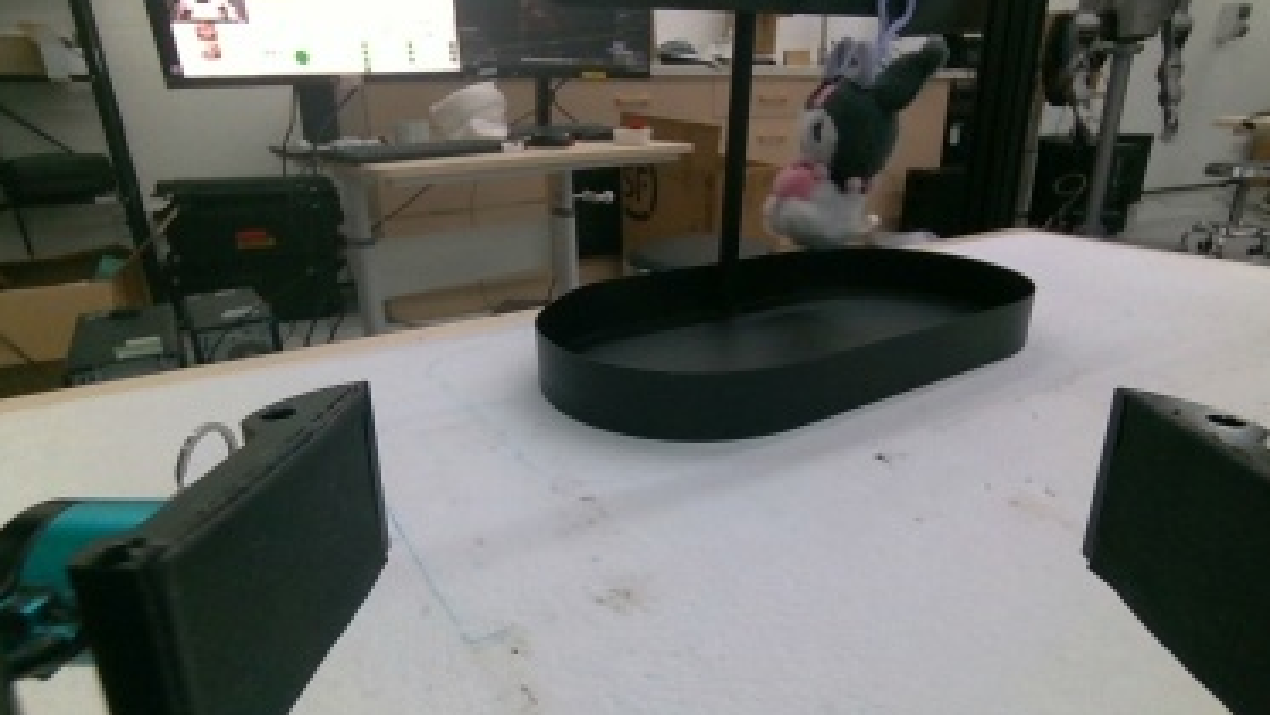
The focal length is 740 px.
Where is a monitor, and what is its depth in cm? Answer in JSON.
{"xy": [257, 25], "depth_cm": 140.6}
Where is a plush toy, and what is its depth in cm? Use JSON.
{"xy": [849, 131], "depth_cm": 42.4}
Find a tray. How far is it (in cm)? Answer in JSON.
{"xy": [733, 348], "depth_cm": 40.2}
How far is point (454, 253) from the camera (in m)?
1.925
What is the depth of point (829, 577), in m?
0.218
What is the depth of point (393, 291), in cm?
182.4
